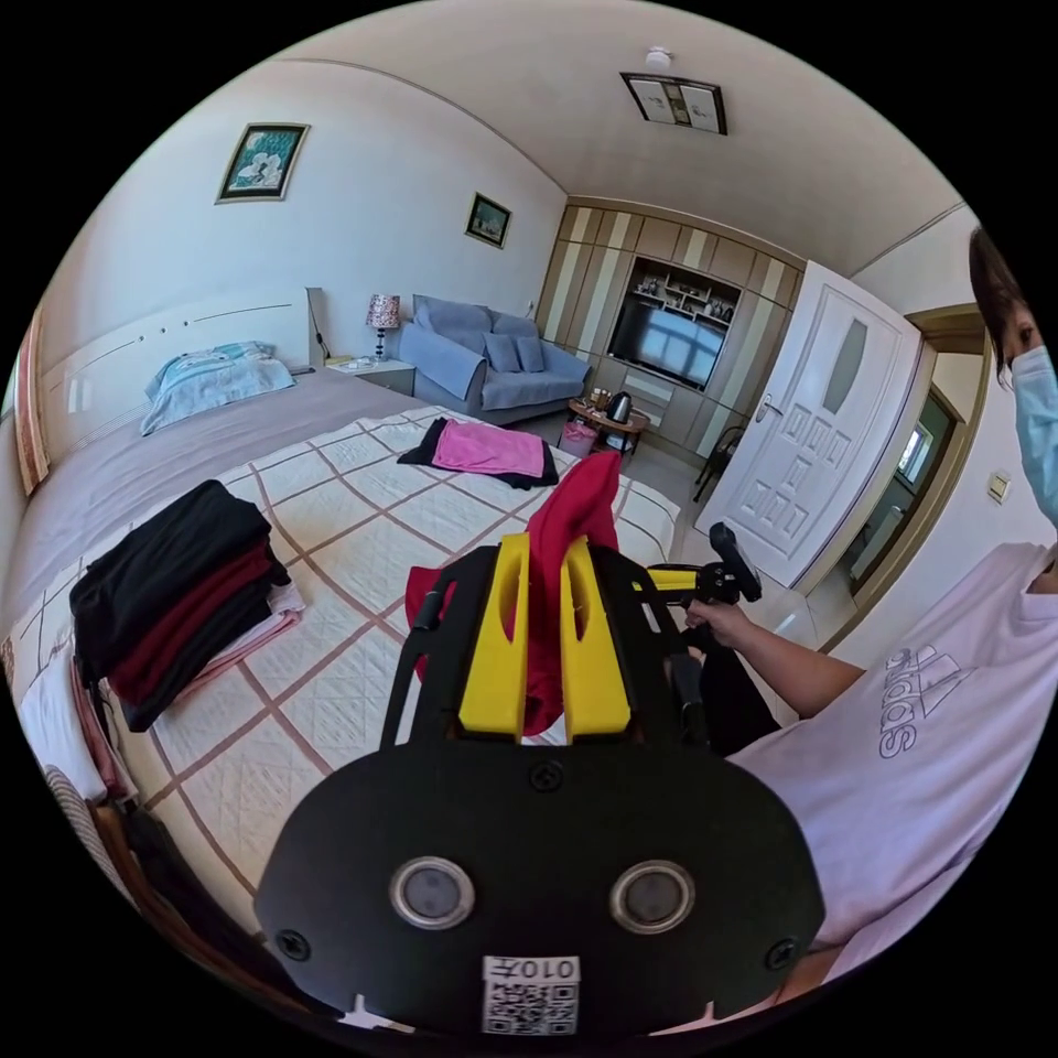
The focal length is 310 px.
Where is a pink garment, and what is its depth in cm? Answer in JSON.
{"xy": [464, 446], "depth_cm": 82.6}
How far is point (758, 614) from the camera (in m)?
1.627
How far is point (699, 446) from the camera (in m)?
3.312
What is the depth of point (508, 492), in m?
0.749
